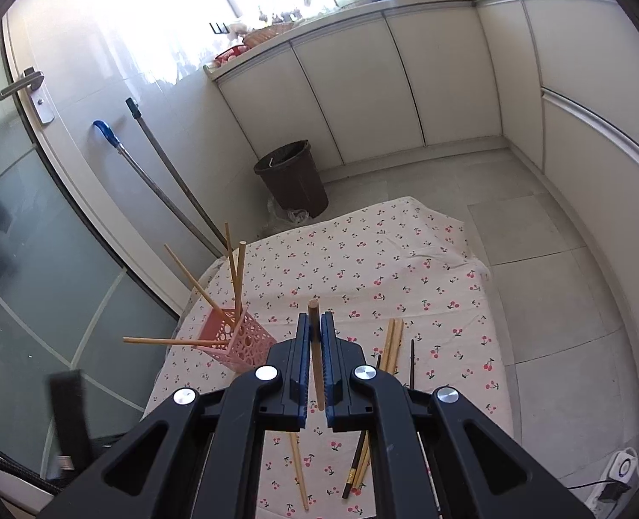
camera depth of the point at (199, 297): 60.7 cm
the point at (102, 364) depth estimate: 36.4 cm
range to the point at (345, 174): 126.7 cm
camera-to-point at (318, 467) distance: 25.2 cm
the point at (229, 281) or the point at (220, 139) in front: the point at (229, 281)
